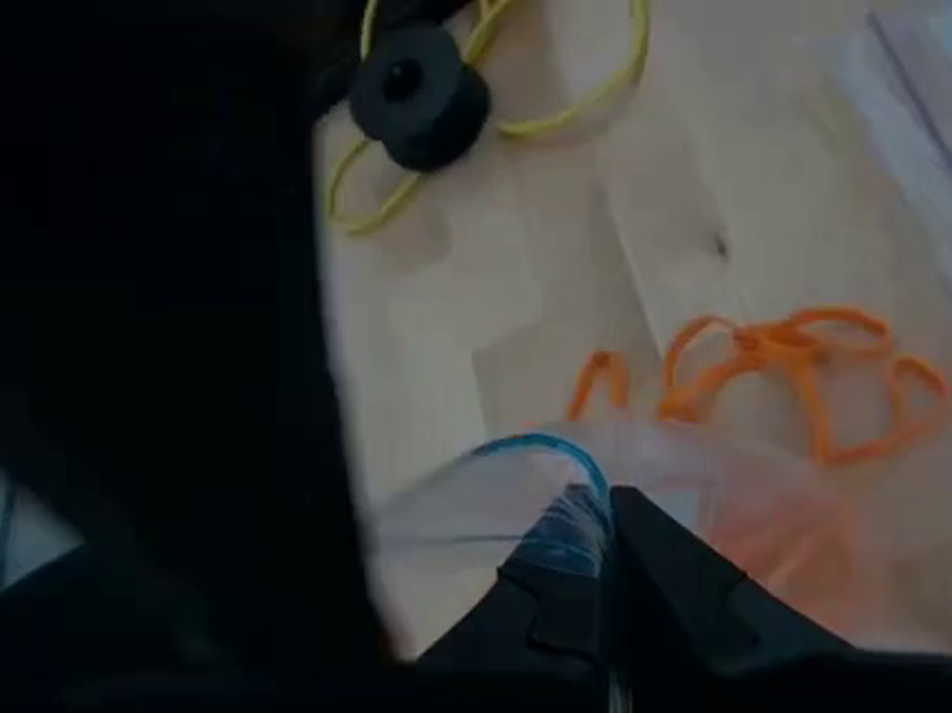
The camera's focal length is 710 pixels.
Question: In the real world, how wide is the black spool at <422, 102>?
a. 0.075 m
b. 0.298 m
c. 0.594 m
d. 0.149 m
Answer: a. 0.075 m

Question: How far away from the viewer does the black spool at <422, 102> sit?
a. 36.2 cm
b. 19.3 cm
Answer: a. 36.2 cm

